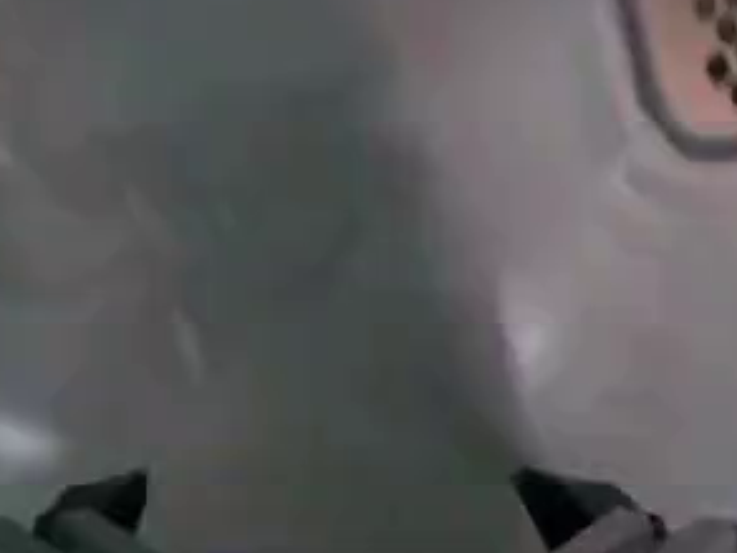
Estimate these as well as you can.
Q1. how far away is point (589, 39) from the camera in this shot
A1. Around 20.9 cm

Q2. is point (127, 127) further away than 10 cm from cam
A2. Yes

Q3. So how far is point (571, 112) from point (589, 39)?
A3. Around 1.8 cm

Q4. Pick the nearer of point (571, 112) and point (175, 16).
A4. Point (175, 16)

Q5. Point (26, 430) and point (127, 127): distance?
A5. Around 7.8 cm

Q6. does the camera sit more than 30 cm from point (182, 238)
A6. No

